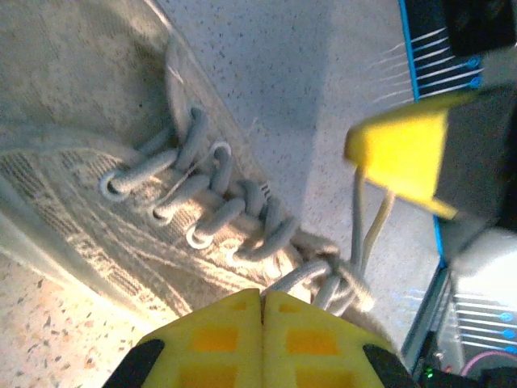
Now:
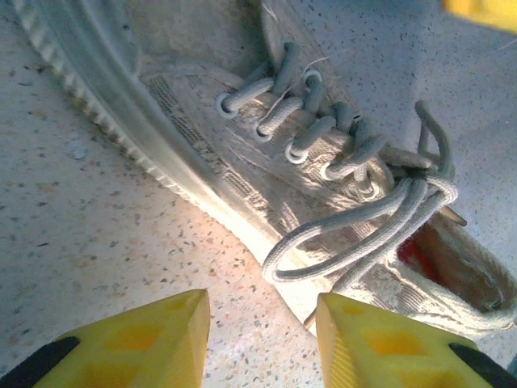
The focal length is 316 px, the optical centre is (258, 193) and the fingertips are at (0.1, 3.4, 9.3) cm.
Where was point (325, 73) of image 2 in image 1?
[234, 142]
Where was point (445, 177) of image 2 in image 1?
[356, 272]
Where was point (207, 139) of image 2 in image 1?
[84, 231]
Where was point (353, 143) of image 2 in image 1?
[263, 229]
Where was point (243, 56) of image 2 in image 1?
[141, 116]
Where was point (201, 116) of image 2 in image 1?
[78, 202]
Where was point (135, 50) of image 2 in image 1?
out of view
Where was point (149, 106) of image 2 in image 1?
[2, 191]
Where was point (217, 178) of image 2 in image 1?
[98, 275]
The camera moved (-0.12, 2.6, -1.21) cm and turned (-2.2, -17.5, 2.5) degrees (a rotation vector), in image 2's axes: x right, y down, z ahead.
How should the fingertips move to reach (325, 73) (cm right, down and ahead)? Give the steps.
In image 1: (234, 142)
Lens distortion: small
With the camera's turn undone = (234, 142) rotated by (2.2, 17.5, -2.5) degrees = (329, 127)
Disparity in y = 127 - 73 = 54 px
Pixels from centre = 127 - 193 = -66 px
Depth = (focal length · move down - pixels from centre · move ahead) / disparity = (316 · 2.6 - (-66) · (-1.21)) / 54 = (821.6 - 79.86) / 54 = 741.74 / 54 = 13.7 cm
Right of the camera = (x - centre x) · depth / focal length = (325 - 258) · 13.7 / 316 = 2.9 cm
Down from the camera = (y - centre y) · depth / focal length = (73 - 193) · 13.7 / 316 = -5.2 cm
Offset = (right, down, depth) - fingertips = (2.9, -5.2, 13.7) - (0.1, 3.4, 9.3) = (2.8, -8.6, 4.4) cm
If I closed now, would that point be between the fingertips? no
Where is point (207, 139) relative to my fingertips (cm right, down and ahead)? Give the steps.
In image 1: (84, 231)
Lens distortion: small
With the camera's turn undone = (84, 231) rotated by (2.2, 17.5, -2.5) degrees = (196, 220)
Disparity in y = 220 - 139 = 81 px
Pixels from centre = 220 - 193 = 27 px
Depth = (focal length · move down - pixels from centre · move ahead) / disparity = (316 · 2.6 - 27 · (-1.21)) / 81 = (821.6 - (-32.67)) / 81 = 854.27 / 81 = 10.5 cm
Right of the camera = (x - centre x) · depth / focal length = (207 - 258) · 10.5 / 316 = -1.7 cm
Down from the camera = (y - centre y) · depth / focal length = (139 - 193) · 10.5 / 316 = -1.8 cm
Offset = (right, down, depth) - fingertips = (-1.7, -1.8, 10.5) - (0.1, 3.4, 9.3) = (-1.8, -5.2, 1.2) cm
If I closed now, would that point be between the fingertips? no
